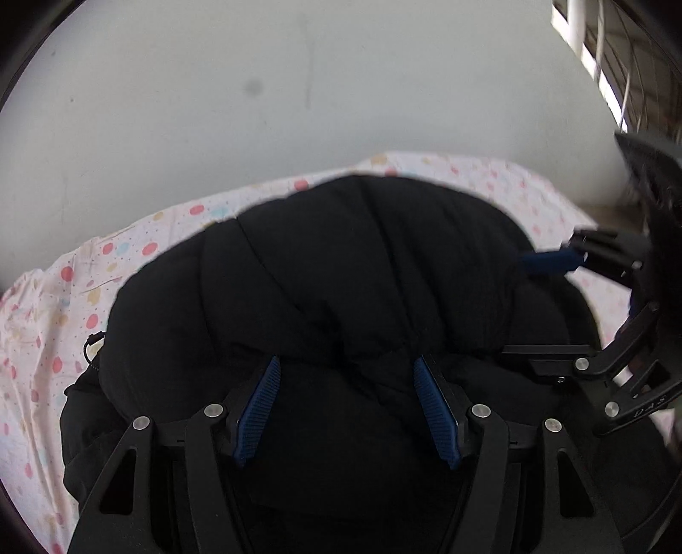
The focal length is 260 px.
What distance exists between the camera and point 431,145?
0.560 meters

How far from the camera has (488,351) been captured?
11.5 cm

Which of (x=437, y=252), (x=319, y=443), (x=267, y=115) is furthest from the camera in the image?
(x=267, y=115)

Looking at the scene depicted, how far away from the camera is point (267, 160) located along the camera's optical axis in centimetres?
43.2

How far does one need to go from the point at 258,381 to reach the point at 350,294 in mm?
54

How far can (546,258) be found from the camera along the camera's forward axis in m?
0.144

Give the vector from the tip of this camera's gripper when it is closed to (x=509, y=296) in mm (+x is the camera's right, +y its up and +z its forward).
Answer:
(96, 31, 2)

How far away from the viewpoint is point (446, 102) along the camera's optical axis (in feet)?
1.562

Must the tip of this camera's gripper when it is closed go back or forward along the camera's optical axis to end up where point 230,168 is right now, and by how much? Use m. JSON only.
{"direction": "forward", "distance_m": 0.277}

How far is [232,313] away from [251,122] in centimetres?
41.4

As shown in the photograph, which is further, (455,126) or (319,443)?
(455,126)

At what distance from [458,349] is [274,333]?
0.087 meters

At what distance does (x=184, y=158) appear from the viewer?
13.78 inches

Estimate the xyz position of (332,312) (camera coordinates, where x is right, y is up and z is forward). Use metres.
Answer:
(-0.006, -0.010, 0.112)

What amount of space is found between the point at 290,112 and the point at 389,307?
0.434 metres

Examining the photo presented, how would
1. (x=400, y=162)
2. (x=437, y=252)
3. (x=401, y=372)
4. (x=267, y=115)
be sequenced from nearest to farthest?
(x=401, y=372) < (x=437, y=252) < (x=267, y=115) < (x=400, y=162)

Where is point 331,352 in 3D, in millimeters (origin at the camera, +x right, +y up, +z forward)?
(-7, -28, 115)

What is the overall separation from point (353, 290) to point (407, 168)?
406mm

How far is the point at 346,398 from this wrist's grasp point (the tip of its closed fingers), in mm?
30

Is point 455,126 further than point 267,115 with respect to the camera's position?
Yes

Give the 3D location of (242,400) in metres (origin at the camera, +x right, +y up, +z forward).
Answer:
(-0.033, -0.035, 0.074)

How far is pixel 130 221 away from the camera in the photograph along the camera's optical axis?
1.196 ft

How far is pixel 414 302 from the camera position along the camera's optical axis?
123 mm

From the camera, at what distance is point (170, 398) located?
0.080m

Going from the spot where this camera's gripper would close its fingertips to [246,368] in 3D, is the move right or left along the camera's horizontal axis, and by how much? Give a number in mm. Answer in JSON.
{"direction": "left", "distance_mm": 41}

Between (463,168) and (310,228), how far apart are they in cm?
52.9
